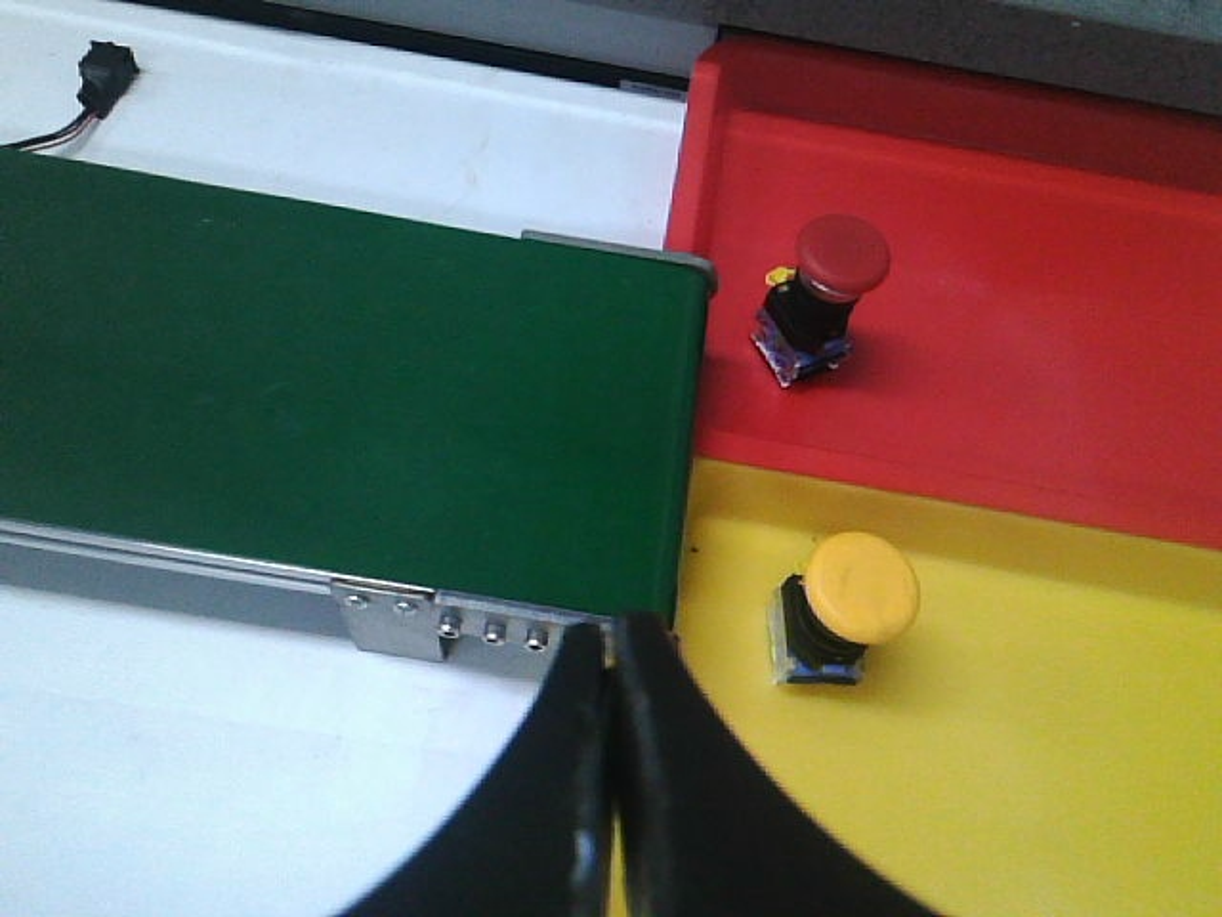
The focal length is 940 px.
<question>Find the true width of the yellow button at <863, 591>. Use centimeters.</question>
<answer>Just about 3.6 cm.</answer>
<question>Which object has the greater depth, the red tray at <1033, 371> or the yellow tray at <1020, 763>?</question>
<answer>The red tray.</answer>
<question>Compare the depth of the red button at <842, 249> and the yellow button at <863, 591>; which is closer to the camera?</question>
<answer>The yellow button.</answer>
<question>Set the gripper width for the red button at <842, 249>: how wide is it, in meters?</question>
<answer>Maybe 0.035 m.</answer>
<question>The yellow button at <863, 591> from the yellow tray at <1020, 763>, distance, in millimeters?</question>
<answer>Just about 111 mm.</answer>
